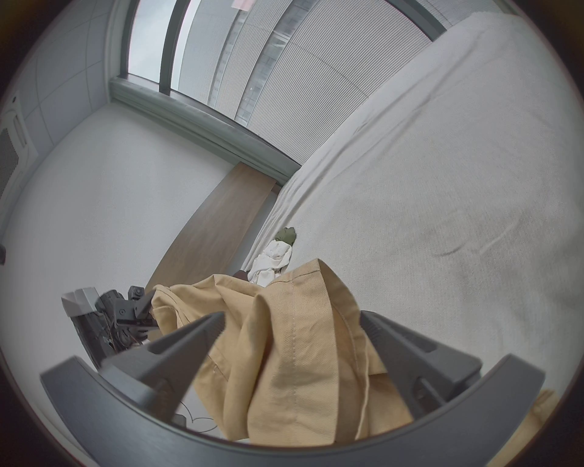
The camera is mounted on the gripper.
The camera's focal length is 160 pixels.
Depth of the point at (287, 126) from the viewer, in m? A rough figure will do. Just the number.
1.06
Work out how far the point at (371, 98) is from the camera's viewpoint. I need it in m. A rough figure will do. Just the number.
0.56
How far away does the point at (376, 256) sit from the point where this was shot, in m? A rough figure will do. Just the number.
0.18
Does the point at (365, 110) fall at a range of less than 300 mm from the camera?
No.
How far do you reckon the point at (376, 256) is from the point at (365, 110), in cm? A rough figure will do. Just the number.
69
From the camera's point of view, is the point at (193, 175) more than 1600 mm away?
No.
